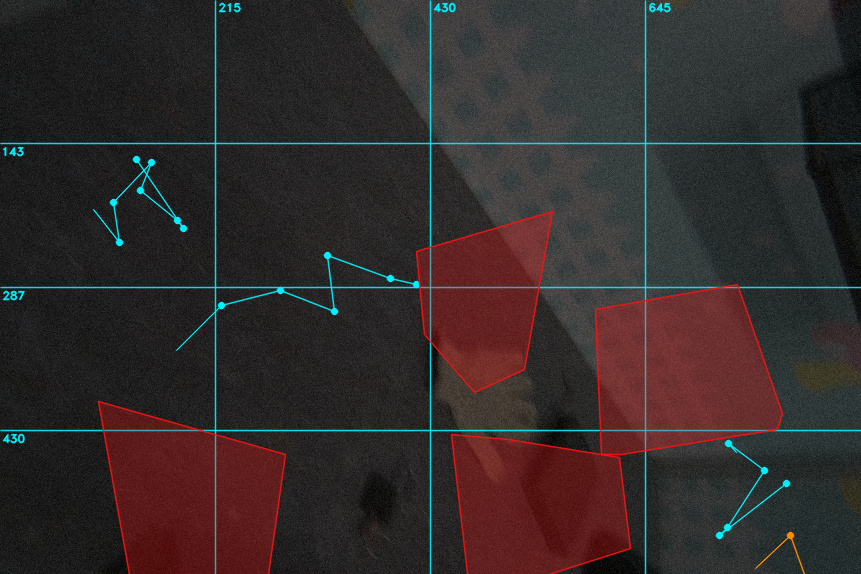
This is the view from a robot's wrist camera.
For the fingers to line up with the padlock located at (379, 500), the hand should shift 3 mm right.
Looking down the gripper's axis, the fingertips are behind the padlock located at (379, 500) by 197 mm.
